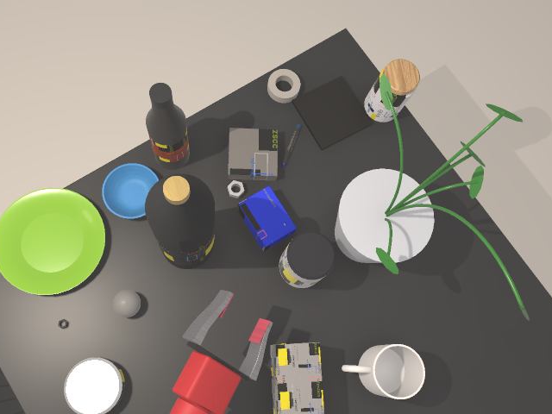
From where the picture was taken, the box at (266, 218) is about 36 in away.
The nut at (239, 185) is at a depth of 38 in.
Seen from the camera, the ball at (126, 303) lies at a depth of 33 in.
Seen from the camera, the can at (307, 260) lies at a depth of 33 in.
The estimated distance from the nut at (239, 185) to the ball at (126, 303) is 11 in.
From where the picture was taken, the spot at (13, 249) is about 35 in away.
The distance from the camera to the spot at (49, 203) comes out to 36 in.
